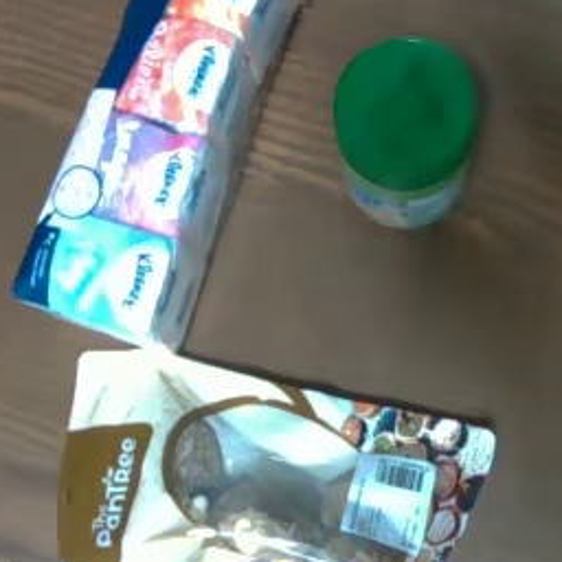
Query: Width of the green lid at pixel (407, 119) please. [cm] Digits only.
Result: 6.4
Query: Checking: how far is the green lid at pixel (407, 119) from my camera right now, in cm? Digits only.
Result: 32.4
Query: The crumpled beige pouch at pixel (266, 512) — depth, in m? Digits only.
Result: 0.334
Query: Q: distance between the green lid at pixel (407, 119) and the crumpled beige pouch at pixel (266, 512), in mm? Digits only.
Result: 193
